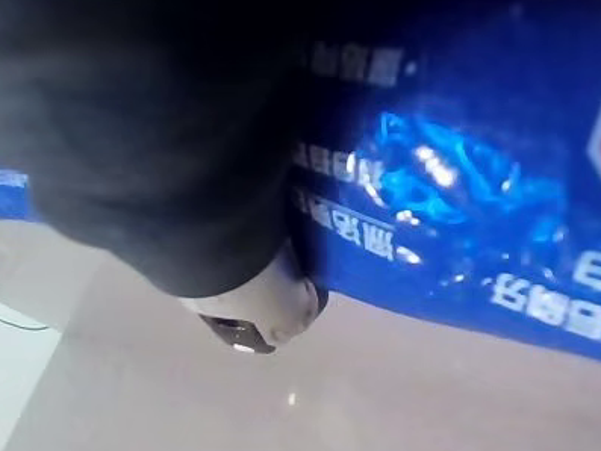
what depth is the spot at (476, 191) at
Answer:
2.6 in
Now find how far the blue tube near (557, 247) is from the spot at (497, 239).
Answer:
0.3 in
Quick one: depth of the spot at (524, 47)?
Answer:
2.5 in
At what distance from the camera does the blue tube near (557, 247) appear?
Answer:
2.5 in
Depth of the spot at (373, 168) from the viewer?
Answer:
2.9 in
